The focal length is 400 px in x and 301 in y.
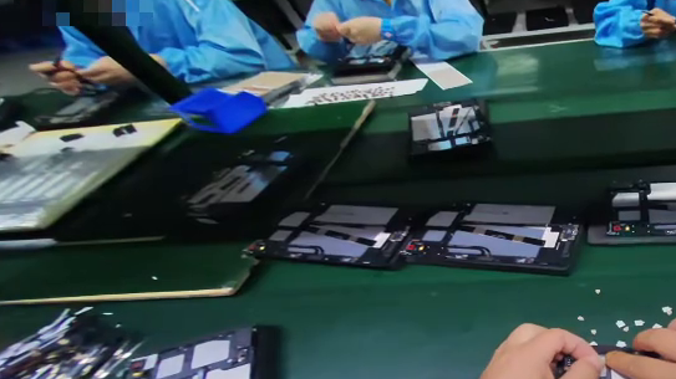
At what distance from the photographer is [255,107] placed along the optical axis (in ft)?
3.969

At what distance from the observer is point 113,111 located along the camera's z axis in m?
1.638

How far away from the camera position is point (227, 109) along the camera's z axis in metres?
1.200

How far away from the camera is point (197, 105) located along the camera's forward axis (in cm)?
123.3

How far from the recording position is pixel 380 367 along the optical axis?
1.543 feet

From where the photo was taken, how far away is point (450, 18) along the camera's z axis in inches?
48.02

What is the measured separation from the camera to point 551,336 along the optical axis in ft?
0.820

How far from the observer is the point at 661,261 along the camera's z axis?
1.293ft
